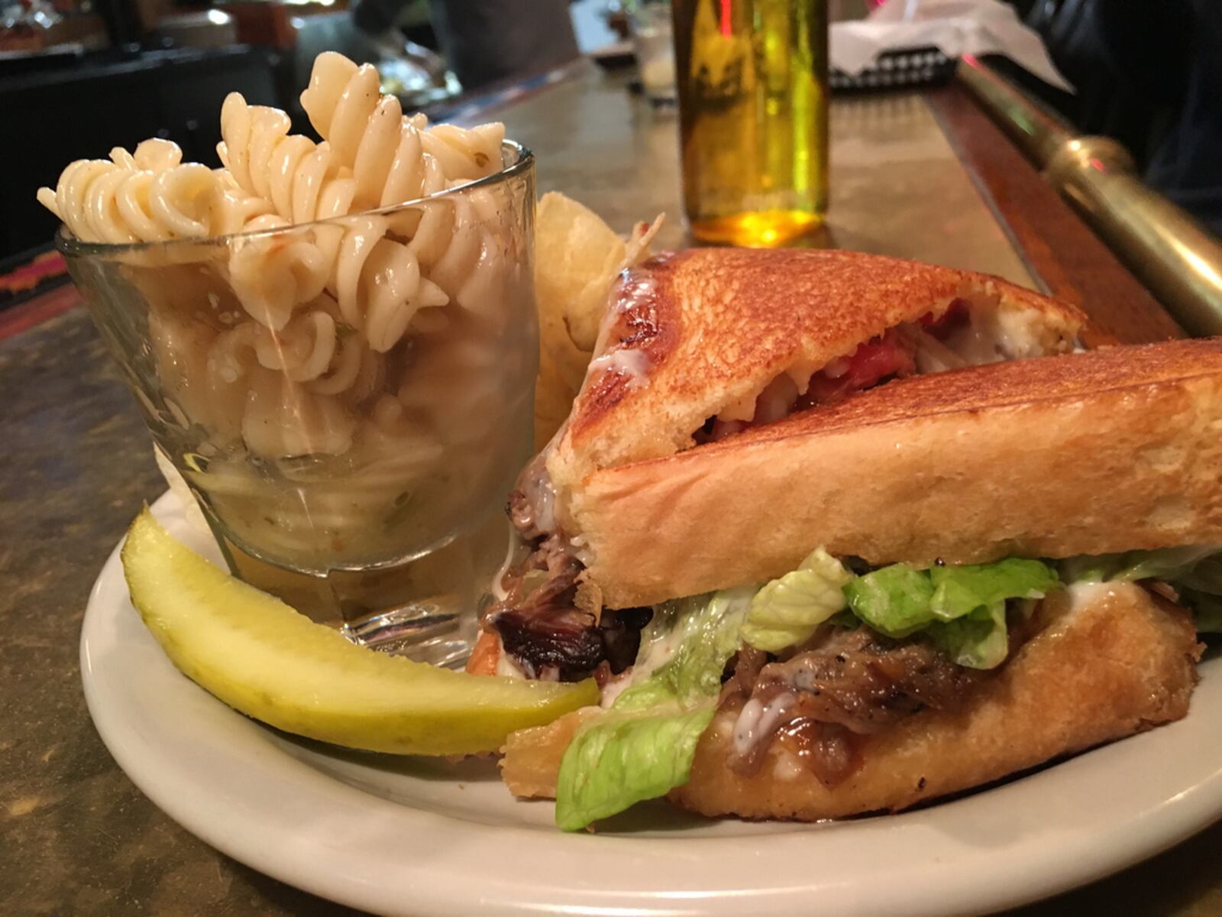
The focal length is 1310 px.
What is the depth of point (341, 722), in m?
0.218
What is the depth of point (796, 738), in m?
0.212
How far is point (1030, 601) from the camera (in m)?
0.215
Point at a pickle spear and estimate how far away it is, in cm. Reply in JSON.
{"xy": [321, 665], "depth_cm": 22.9}
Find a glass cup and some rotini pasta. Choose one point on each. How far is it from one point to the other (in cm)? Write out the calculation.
Glass cup: at (344, 396), depth ≈ 24.3 cm
Rotini pasta: at (324, 315), depth ≈ 23.4 cm
Gap in the image plane ≈ 1.4 cm
Depth gap = 24.3 − 23.4 = 0.9 cm
Straight-line distance = √(gap in the image plane² + depth gap²) = √(1.4² + 0.9²) = 1.7 cm
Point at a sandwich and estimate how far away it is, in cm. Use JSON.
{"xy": [714, 391], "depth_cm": 23.6}
